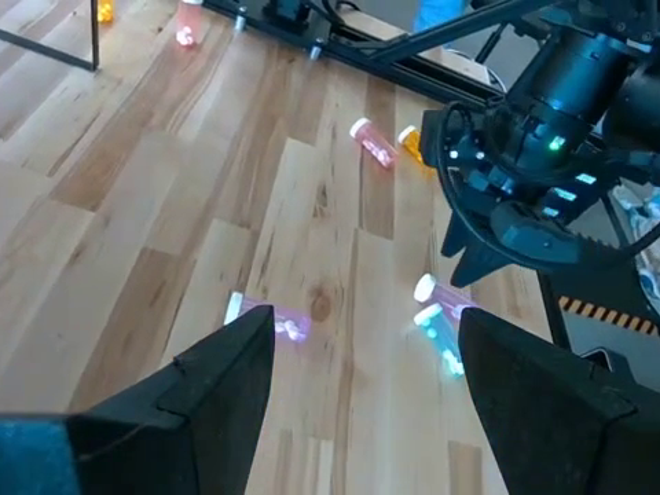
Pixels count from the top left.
From the tips of the fingers, how far forward along the approach axis is the pink bottle located at <365, 132>, in m?
0.441

From the tips of the fingers, how far forward along the approach axis is the white cap located at <425, 283>, in m?
0.288

Where is the white cap located at <425, 283> left-right relative to the gripper fingers, and how far, in m? Positive means right.
0.073

Sighting down the gripper, is the pink bottle located at <365, 132> within 0.04 metres of that line? Yes or no?
yes

